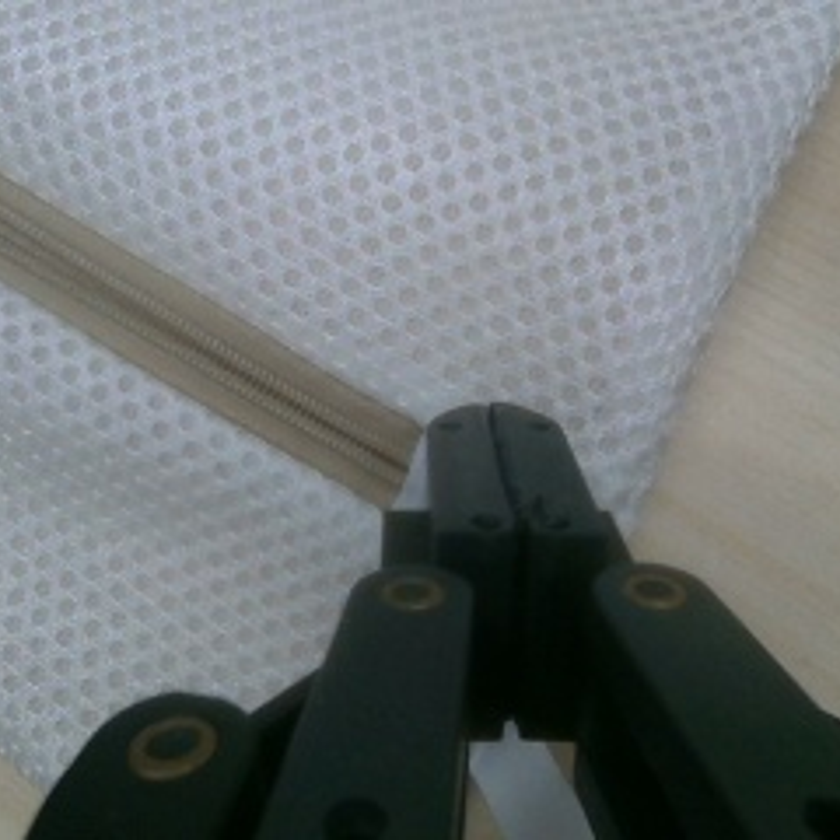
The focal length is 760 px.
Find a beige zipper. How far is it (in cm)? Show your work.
Pixel: (176, 334)
Edges: (15, 286), (60, 212)
Apparent span = √((60 − 15)² + (286 − 212)²) = 87 px
True span ≈ 1.3 cm
Depth = focal length × true span ÷ apparent span = 760 × 1.3 ÷ 87 = 11.4 cm
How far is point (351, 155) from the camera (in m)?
0.10
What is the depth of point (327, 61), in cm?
12.1
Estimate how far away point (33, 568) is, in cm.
10.5
